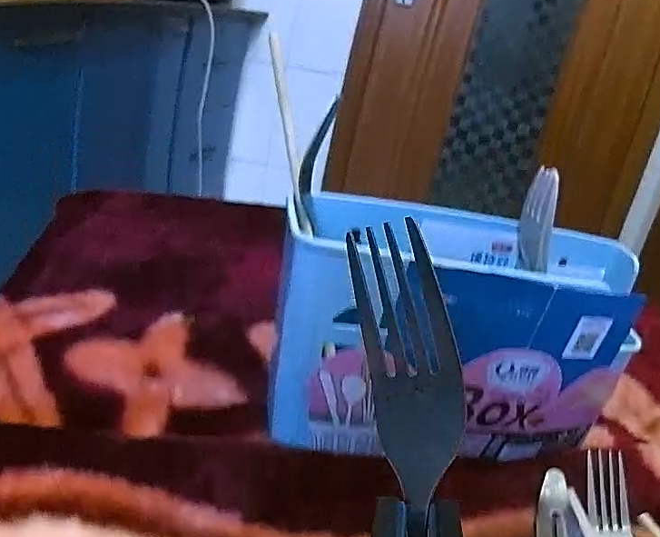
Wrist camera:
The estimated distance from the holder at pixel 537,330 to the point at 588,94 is 138.1 centimetres.
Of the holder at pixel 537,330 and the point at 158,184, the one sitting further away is the point at 158,184.
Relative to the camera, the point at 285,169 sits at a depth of 163.0 centimetres.
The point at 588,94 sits 136.6 centimetres from the camera.
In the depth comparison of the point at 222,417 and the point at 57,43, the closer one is the point at 222,417.
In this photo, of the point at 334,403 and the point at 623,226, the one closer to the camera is the point at 334,403.
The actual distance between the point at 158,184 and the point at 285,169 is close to 49.4 centimetres.
